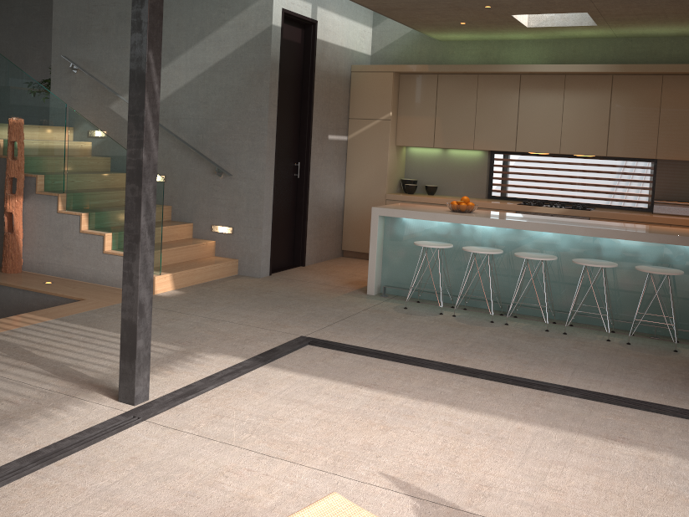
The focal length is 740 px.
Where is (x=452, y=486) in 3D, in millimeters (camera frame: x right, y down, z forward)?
(497, 1045, 3546)

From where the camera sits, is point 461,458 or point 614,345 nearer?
point 461,458

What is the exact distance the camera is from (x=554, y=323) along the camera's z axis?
6.85 metres

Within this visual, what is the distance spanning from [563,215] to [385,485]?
591cm

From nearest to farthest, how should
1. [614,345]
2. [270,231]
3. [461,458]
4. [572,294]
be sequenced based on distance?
1. [461,458]
2. [614,345]
3. [572,294]
4. [270,231]

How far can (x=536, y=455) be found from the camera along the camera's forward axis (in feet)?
13.0

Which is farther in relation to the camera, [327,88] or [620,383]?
[327,88]

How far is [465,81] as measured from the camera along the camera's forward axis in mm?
9222

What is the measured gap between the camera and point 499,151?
9.17 m

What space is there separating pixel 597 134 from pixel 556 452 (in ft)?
18.2

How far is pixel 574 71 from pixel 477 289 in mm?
3003

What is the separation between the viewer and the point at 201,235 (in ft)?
27.8

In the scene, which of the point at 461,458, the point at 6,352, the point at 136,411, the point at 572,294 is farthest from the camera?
the point at 572,294

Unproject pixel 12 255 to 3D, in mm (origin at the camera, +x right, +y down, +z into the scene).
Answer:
(-3453, -28, 7596)

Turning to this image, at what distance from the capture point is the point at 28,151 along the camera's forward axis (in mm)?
7701

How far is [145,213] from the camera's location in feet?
13.3

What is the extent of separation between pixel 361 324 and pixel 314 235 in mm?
3013

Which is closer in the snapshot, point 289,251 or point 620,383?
point 620,383

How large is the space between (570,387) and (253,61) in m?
4.83

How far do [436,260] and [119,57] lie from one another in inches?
182

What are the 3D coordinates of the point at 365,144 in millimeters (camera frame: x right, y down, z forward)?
(281, -1504, 9661)

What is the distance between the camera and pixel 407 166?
10.1m

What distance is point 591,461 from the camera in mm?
3936
